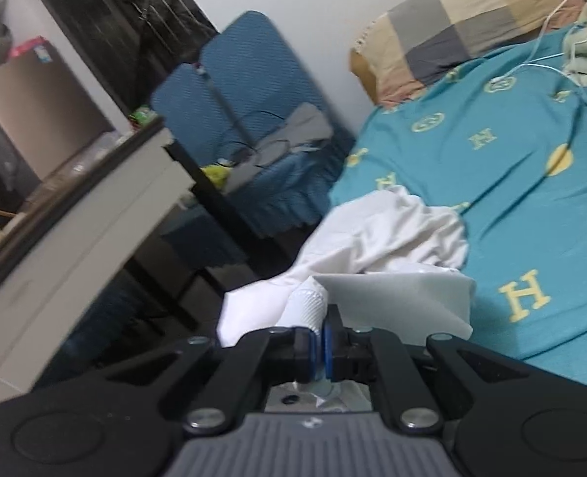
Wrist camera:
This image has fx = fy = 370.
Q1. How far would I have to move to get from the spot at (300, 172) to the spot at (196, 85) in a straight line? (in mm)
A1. ~685 millimeters

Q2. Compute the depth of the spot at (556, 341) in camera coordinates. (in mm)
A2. ~228 millimeters

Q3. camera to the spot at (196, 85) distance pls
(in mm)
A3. ~1394 millimeters

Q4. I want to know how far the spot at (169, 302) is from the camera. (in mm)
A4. ~1570 millimeters

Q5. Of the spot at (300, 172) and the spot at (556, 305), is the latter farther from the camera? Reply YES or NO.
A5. NO

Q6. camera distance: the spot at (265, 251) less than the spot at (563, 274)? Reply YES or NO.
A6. NO

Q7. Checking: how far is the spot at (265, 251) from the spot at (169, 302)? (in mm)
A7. ~767 millimeters

